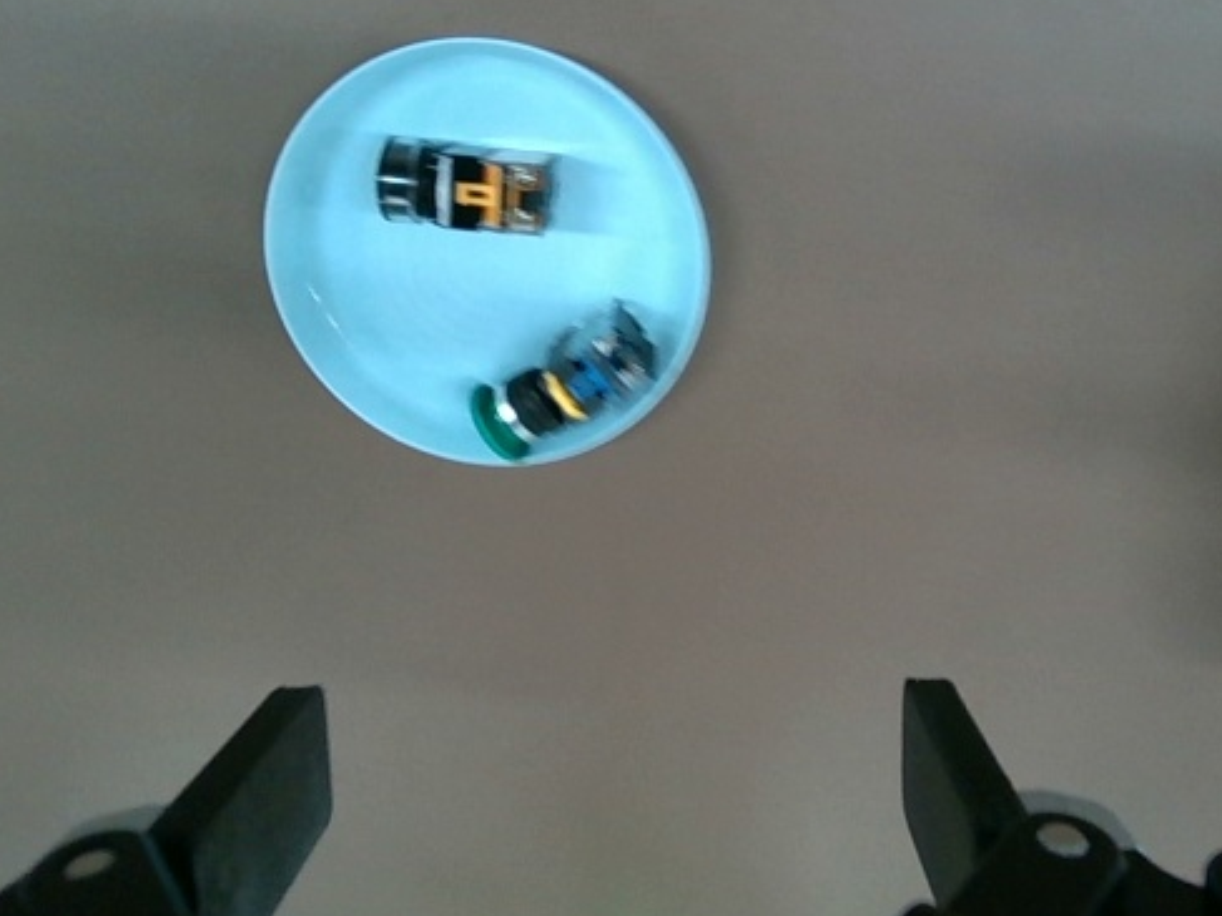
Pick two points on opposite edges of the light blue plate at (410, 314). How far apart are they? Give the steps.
Actual size ≈ 18.4 cm
Opposite edges: (341, 399), (634, 106)
Size in pixels = √((634 - 341)² + (399 - 106)²) = 414 px
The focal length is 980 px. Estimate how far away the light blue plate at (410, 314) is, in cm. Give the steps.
Depth = focal length × actual size / size in pixels = 980 × 18.4 / 414 = 43.6 cm
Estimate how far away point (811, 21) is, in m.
0.388
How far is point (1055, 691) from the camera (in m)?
0.495
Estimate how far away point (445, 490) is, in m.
0.464
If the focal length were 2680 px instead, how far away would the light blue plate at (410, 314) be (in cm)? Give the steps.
Depth = focal length × actual size / size in pixels = 2680 × 18.4 / 414 = 119.1 cm
